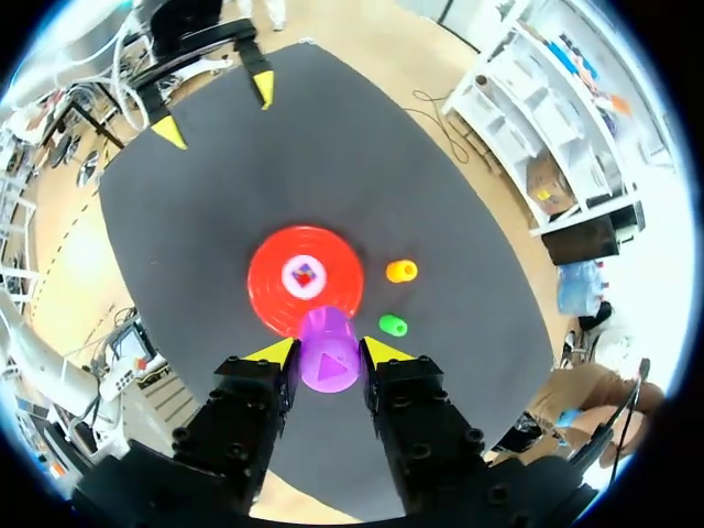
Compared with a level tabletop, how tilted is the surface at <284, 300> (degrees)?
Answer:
2
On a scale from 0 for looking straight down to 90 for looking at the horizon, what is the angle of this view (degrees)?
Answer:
12
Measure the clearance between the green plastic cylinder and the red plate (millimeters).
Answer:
45
